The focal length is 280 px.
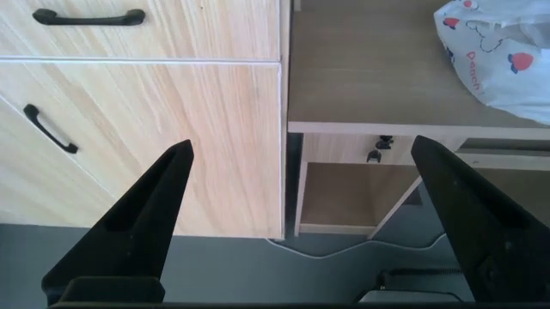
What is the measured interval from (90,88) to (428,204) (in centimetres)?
117.9

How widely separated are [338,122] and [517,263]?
39.8 centimetres

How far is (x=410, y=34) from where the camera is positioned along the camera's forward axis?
58.6cm

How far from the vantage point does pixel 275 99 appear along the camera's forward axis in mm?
430

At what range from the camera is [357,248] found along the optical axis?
1053 millimetres

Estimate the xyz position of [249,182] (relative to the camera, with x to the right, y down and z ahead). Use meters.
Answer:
(-0.058, 0.051, 0.652)

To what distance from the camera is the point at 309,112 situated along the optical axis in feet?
1.551

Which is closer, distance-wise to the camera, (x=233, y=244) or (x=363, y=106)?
(x=363, y=106)

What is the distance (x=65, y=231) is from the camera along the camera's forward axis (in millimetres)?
1112

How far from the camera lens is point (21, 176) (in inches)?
27.42

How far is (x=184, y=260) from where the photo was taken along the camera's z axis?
105.0 cm

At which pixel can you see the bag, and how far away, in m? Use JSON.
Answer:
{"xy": [504, 51], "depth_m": 0.416}

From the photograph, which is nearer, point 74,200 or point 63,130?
point 63,130

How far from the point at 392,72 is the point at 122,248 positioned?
0.545 metres

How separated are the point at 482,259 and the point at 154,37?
383 millimetres

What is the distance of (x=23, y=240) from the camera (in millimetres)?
1095

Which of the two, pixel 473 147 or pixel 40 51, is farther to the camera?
pixel 473 147

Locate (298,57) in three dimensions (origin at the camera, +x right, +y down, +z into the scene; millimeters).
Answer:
(45, -196, 550)
